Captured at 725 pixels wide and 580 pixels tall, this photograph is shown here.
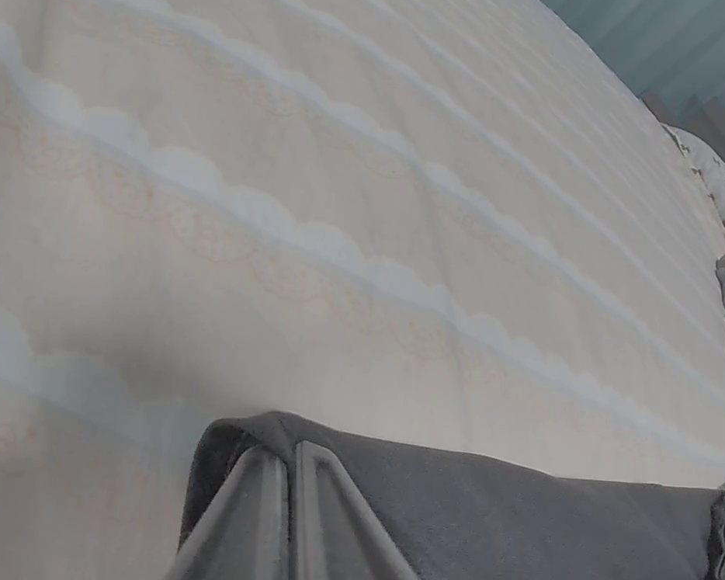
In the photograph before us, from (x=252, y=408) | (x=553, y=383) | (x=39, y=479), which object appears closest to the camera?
(x=39, y=479)

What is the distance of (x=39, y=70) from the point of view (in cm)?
9.8

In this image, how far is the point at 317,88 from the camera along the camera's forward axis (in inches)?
7.04

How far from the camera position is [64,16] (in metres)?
0.112

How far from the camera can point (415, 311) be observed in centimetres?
15.9

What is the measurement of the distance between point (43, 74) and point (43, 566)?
5.92 inches

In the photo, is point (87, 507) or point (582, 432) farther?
point (582, 432)

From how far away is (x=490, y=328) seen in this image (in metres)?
0.183

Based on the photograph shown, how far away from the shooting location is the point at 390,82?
0.717 feet

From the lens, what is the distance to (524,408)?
7.00 inches

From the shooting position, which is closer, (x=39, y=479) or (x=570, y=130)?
(x=39, y=479)

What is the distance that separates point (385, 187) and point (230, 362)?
0.346ft

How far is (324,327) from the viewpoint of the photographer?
5.21 inches

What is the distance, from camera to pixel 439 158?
0.701ft

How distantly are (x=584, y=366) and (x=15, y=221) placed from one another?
0.885 feet

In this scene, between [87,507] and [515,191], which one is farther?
[515,191]

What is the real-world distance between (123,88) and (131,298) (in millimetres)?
82

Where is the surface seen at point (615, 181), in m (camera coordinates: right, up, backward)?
(0.293, 0.115, -0.422)

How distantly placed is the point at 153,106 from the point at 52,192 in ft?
0.170

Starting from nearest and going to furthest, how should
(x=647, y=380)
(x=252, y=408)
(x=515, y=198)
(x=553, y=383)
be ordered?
(x=252, y=408), (x=553, y=383), (x=515, y=198), (x=647, y=380)

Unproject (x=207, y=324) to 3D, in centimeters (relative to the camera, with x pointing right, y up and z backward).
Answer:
(-4.4, -1.0, -11.0)

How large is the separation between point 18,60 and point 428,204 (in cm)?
18.0

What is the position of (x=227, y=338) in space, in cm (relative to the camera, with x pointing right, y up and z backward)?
(-3.9, -1.5, -11.2)
